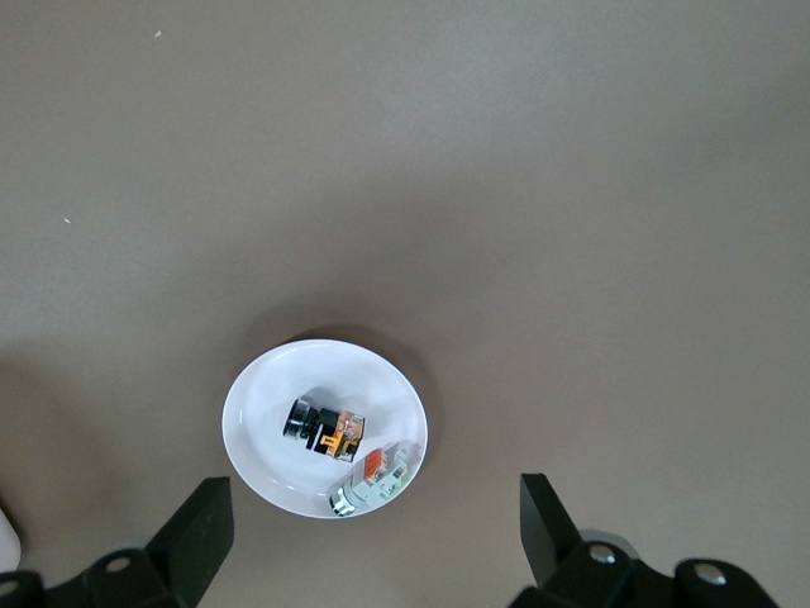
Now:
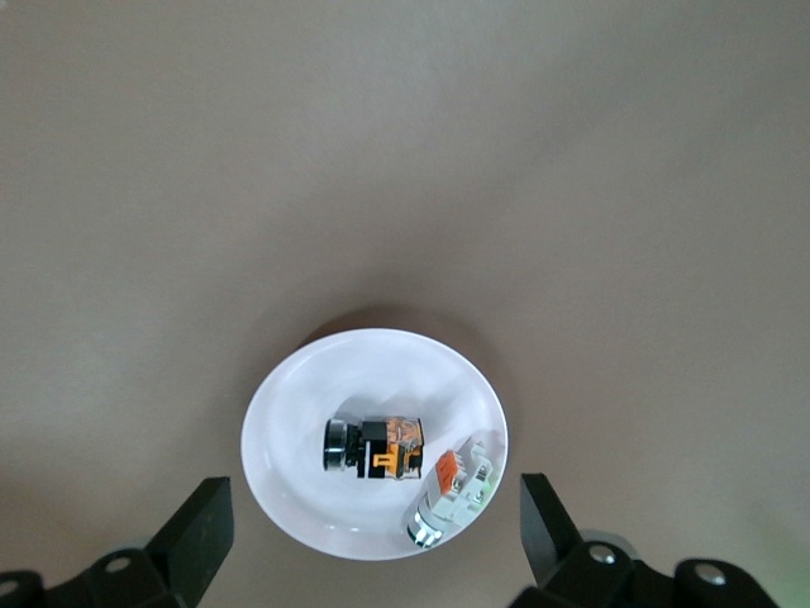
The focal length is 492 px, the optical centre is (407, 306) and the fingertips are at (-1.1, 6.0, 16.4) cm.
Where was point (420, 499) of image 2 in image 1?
[346, 479]
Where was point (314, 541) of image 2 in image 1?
[258, 487]
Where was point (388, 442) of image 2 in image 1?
[336, 429]
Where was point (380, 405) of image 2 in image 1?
[338, 400]
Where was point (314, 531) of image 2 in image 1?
[260, 480]
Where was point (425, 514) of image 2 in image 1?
[347, 491]
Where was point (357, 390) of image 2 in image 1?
[324, 383]
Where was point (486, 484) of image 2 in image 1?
[398, 481]
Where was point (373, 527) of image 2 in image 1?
[305, 489]
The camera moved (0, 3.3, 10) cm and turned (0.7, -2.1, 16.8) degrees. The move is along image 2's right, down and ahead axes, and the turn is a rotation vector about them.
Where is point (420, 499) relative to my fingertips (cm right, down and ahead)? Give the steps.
In image 1: (346, 479)
Lens distortion: small
Corrected for the turn = (346, 479) rotated by (-0.7, 2.1, -16.8) degrees = (417, 493)
Disparity in y = 493 - 499 = -6 px, too small to triangulate
Depth by eye ≈ 36.3 cm
Right of the camera ≈ 1.0 cm
Down from the camera ≈ 14.4 cm
From the fingertips = (right, down, depth) - fingertips = (1.0, 14.4, 36.3) - (-1.1, 6.0, 16.4) = (2.1, 8.4, 19.9) cm
If I closed now, would that point be between the fingertips? no
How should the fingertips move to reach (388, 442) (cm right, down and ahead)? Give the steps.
In image 1: (336, 429)
Lens distortion: small
Corrected for the turn = (336, 429) rotated by (-0.7, 2.1, -16.8) degrees = (393, 448)
Disparity in y = 448 - 442 = 6 px, too small to triangulate
Depth by eye ≈ 32.3 cm
Right of the camera = (x - centre x) * depth / focal length = (388 - 407) * 32.3 / 492 = -1.2 cm
Down from the camera = (y - centre y) * depth / focal length = (442 - 306) * 32.3 / 492 = 8.9 cm
From the fingertips = (right, down, depth) - fingertips = (-1.2, 8.9, 32.3) - (-1.1, 6.0, 16.4) = (-0.1, 2.9, 15.9) cm
If I closed now, would that point be between the fingertips? no
